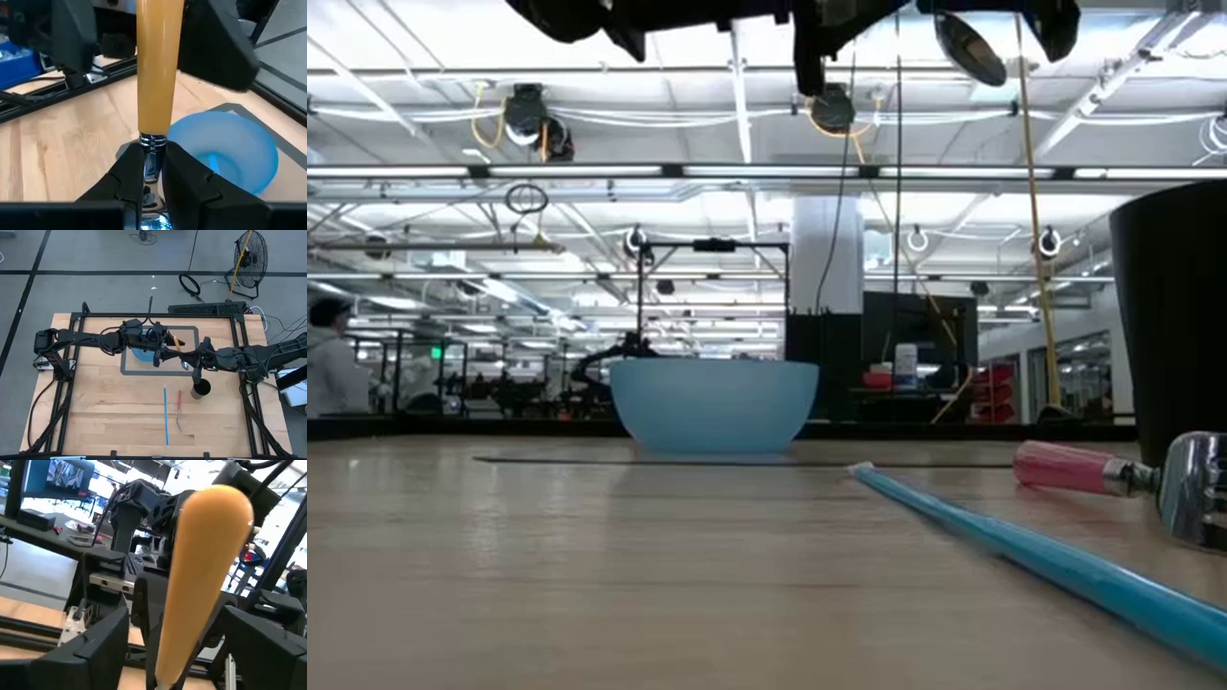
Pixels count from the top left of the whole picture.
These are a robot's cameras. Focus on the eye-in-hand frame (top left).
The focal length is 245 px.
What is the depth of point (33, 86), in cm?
74.2
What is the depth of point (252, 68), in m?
0.081
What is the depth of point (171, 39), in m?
0.085
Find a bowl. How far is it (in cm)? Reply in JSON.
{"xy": [227, 154], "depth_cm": 43.8}
